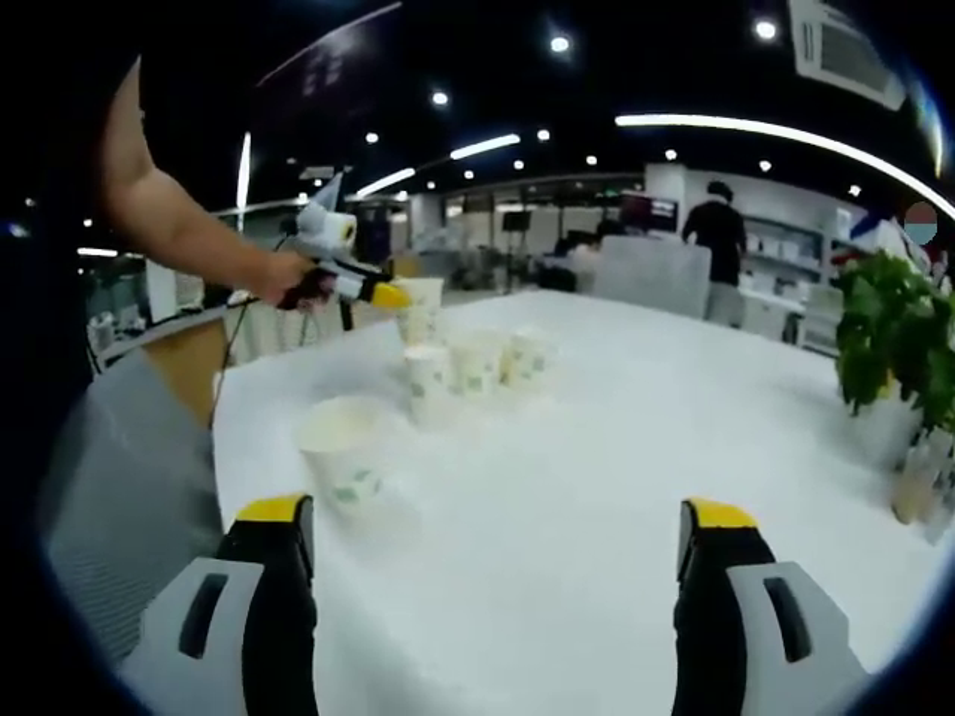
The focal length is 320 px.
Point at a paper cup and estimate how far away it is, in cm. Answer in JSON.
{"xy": [429, 361], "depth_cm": 33.3}
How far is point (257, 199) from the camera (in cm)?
407.2
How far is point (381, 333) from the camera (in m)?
0.715
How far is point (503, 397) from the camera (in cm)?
42.4
